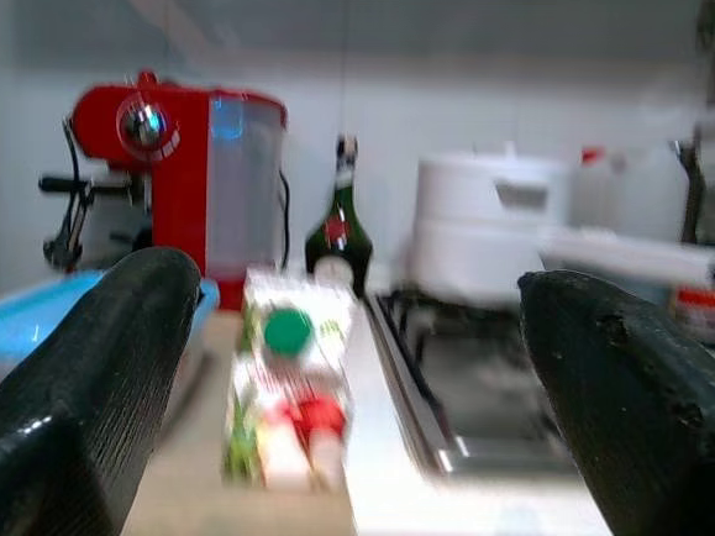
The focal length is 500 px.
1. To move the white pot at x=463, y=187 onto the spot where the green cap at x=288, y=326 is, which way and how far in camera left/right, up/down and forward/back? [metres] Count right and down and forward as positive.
[-0.191, 0.111, -0.299]
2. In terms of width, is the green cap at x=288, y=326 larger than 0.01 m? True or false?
true
